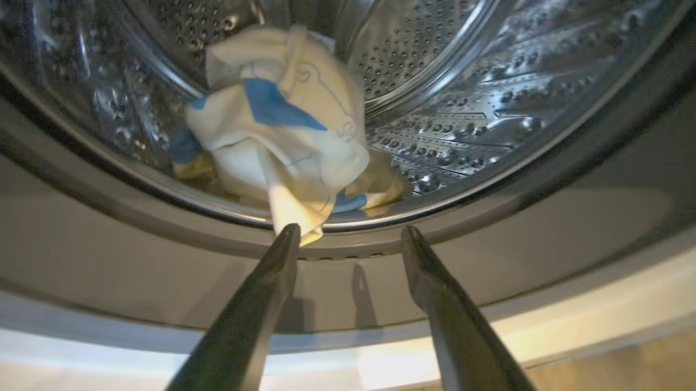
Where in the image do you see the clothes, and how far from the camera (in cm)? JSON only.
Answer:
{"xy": [277, 142], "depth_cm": 18.5}

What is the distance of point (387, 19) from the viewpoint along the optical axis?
333 millimetres

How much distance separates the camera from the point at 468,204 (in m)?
0.189

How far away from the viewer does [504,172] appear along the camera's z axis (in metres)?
0.182

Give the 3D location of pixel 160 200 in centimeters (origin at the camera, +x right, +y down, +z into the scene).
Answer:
(-11.3, 0.7, 15.8)

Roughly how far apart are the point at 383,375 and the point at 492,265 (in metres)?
0.136

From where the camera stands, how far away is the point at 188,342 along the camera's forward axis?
11.9 cm

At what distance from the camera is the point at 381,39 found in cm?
34.8

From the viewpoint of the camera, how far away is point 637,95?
0.426ft

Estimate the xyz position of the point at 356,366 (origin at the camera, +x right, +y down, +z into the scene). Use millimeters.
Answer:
(7, 142, 210)

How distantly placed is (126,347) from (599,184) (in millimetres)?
234

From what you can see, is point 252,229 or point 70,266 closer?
point 70,266

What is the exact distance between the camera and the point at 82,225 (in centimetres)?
10.9

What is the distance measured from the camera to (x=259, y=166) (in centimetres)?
18.6

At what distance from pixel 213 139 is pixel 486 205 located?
0.196 meters

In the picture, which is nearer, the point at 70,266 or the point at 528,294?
the point at 70,266

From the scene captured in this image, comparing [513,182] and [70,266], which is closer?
[70,266]

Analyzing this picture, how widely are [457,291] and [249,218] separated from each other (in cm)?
15.6
